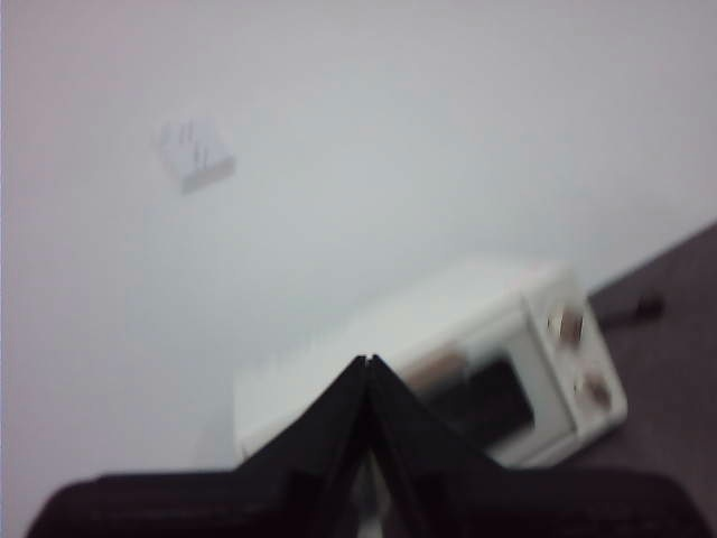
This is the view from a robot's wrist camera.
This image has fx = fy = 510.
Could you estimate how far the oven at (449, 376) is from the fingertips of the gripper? It measures 344 mm.
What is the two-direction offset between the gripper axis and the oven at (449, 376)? Go 72 mm to the right and 176 mm down.
